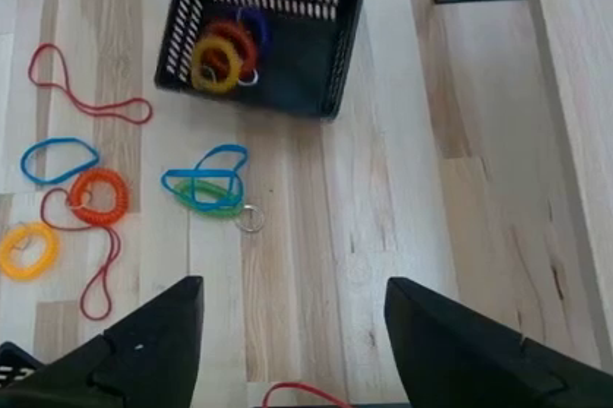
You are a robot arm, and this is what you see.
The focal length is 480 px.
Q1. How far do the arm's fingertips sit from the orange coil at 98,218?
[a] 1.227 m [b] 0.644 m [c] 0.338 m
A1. [c] 0.338 m

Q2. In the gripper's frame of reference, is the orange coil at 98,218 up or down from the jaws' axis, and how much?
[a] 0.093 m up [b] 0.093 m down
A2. [b] 0.093 m down

